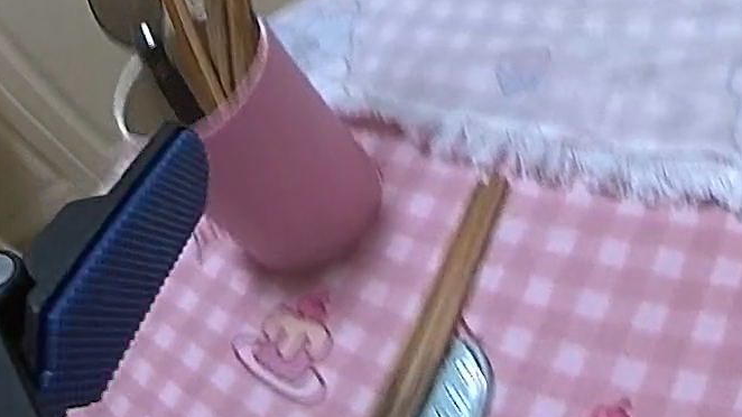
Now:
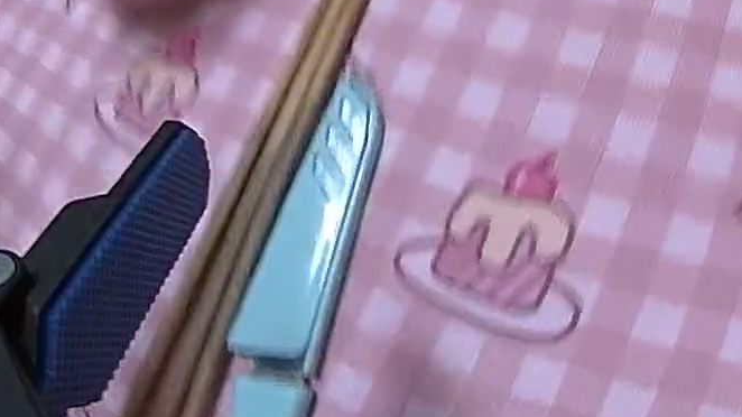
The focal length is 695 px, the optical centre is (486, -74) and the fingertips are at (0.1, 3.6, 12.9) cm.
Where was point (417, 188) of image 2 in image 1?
out of view
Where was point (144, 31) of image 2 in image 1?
[275, 289]
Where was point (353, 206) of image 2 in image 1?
out of view
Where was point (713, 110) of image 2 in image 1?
out of view
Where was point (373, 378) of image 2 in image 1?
out of view
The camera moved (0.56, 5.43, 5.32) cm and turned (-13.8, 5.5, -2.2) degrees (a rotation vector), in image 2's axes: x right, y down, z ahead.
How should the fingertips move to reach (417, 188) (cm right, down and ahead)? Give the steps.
Same point in image 1: out of view, so can't triangulate
Depth ≈ 19.6 cm
Right of the camera ≈ -2.1 cm
Down from the camera ≈ 7.8 cm
From the fingertips = (right, down, depth) - fingertips = (-2.1, 7.8, 19.6) - (0.1, 3.6, 12.9) = (-2.2, 4.2, 6.7) cm
Would closing now pinch that exact spot? no
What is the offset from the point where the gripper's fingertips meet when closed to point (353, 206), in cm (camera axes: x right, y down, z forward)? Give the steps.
Same point in image 1: out of view, so can't triangulate
Depth ≈ 19.2 cm
Right of the camera ≈ -3.9 cm
Down from the camera ≈ 8.3 cm
From the fingertips = (right, down, depth) - fingertips = (-3.9, 8.3, 19.2) - (0.1, 3.6, 12.9) = (-4.0, 4.7, 6.3) cm
Would closing now pinch that exact spot? no
